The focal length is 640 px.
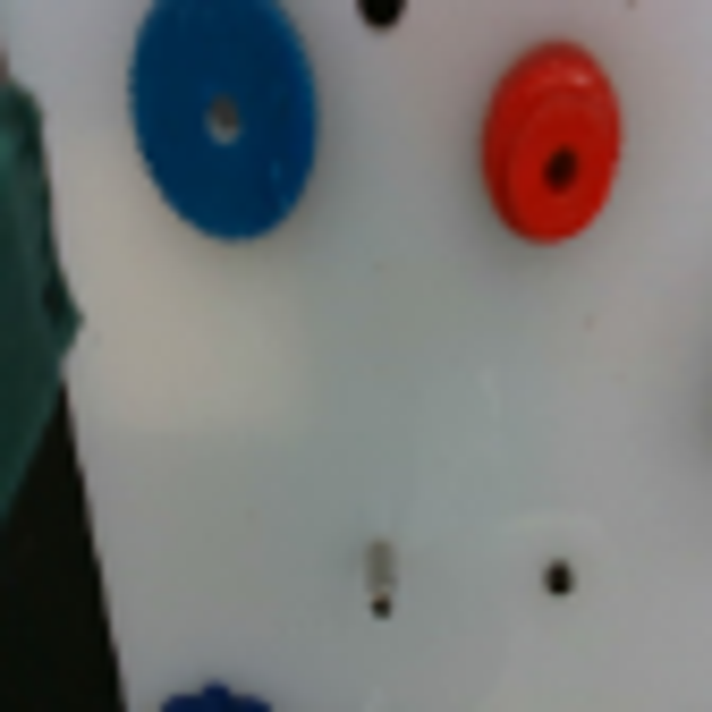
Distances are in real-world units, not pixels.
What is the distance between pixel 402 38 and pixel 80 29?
12.1 cm

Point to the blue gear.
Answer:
(224, 114)

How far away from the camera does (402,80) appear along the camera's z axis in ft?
0.756

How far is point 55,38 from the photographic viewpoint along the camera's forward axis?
0.685 ft

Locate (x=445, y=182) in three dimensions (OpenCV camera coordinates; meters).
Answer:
(0.034, -0.070, 0.245)

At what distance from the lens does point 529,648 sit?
33.3 centimetres

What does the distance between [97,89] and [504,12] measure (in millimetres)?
158

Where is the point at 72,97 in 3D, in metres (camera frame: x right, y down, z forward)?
(-0.109, -0.099, 0.217)

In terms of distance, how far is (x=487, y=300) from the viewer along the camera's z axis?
264mm

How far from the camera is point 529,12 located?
22.3cm

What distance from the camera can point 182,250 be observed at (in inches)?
9.53

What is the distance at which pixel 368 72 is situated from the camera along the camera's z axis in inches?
9.00

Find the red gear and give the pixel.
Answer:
[546,131]

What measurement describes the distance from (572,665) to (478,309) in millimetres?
229

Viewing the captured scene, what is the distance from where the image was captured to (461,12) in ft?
0.732

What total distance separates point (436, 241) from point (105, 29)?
152 millimetres
